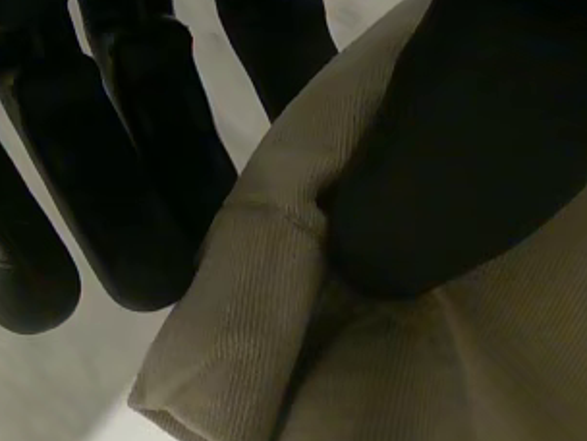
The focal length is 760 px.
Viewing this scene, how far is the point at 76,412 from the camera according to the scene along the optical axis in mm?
649

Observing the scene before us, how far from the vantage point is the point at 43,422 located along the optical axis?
0.64 metres

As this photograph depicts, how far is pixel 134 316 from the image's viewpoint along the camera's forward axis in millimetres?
670

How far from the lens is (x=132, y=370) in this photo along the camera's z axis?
670 mm

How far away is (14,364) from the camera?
0.62 metres

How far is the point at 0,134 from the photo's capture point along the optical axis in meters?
0.62

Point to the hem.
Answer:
(250, 333)
